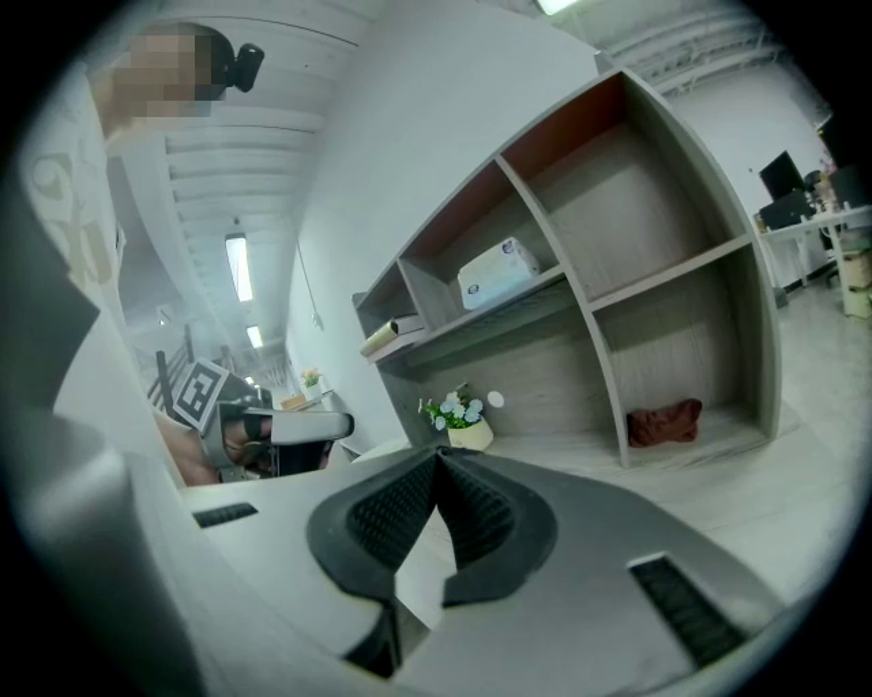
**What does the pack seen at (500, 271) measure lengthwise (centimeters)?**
13.8

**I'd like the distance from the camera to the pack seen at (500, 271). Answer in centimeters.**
33.9

